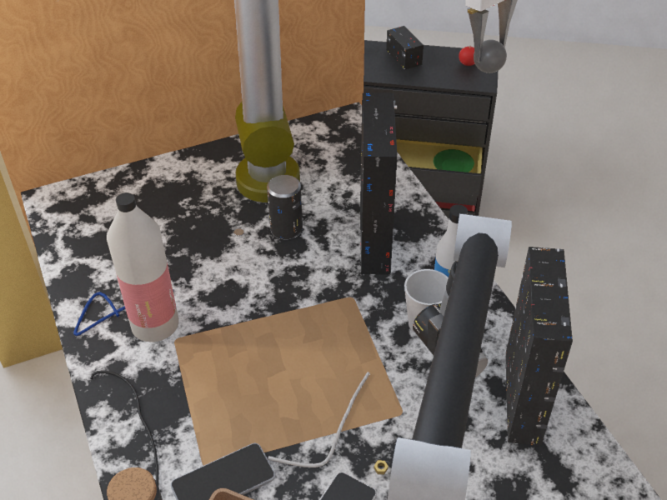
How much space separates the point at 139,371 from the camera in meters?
1.542

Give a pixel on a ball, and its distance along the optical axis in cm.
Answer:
(491, 57), 174.8 cm

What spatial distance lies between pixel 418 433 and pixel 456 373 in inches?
3.81

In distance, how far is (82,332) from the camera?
62.92 inches

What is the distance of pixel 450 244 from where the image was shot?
4.992 ft

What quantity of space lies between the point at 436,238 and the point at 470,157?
1.306 m

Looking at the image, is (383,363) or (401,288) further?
(401,288)

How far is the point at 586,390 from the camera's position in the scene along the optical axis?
2.630 metres

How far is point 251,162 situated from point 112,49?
1.159 ft

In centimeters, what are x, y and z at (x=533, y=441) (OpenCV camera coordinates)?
(32.5, 31.1, 142.3)

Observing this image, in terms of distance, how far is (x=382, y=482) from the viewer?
1385 millimetres

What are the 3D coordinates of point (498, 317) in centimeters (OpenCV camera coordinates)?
(30.7, 12.6, 162.1)

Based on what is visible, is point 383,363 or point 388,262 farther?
point 388,262

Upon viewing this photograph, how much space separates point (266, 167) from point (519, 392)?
0.740 metres

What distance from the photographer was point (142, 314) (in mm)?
1533

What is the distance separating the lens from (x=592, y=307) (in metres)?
2.856

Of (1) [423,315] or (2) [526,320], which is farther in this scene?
(1) [423,315]

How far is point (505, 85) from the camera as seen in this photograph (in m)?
3.729
